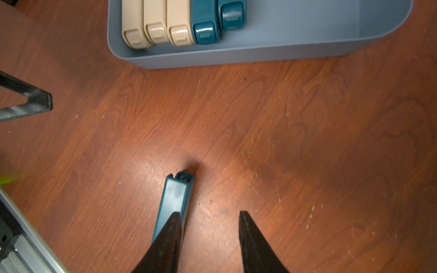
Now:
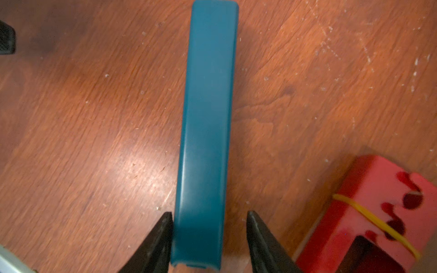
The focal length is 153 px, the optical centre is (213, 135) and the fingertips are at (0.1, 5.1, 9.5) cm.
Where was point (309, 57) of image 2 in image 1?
[240, 192]
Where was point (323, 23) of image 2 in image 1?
[252, 170]
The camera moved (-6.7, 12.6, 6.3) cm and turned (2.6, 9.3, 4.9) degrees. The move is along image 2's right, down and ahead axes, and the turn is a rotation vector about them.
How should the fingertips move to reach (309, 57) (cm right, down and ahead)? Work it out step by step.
In image 1: (240, 192)
Lens distortion: small
Corrected for the turn = (240, 192) rotated by (-2.6, -9.3, -4.9) degrees = (220, 197)
Shift in y = 197 − 57 = 140 px
Pixels from centre = 197 − 135 = 62 px
Depth = (focal length × move down − pixels from centre × move ahead) / shift = (153 × 12.6 − 62 × 6.3) / 140 = (1927.8 − 390.6) / 140 = 1537.2 / 140 = 11.0 cm
Right of the camera ≈ 7.0 cm
Down from the camera ≈ -5.2 cm
From the fingertips = (right, down, depth) − fingertips = (7.0, -5.2, 11.0) − (0.1, 5.1, 9.5) = (6.9, -10.3, 1.5) cm
Would closing now pinch that exact spot? no
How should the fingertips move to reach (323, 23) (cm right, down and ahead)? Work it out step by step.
In image 1: (252, 170)
Lens distortion: small
Corrected for the turn = (252, 170) rotated by (-2.6, -9.3, -4.9) degrees = (230, 174)
Shift in y = 174 − 23 = 151 px
Pixels from centre = 174 − 135 = 39 px
Depth = (focal length × move down − pixels from centre × move ahead) / shift = (153 × 12.6 − 39 × 6.3) / 151 = (1927.8 − 245.7) / 151 = 1682.1 / 151 = 11.1 cm
Right of the camera ≈ 8.1 cm
Down from the camera ≈ -7.6 cm
From the fingertips = (right, down, depth) − fingertips = (8.1, -7.6, 11.1) − (0.1, 5.1, 9.5) = (8.0, -12.7, 1.6) cm
Would closing now pinch that exact spot? no
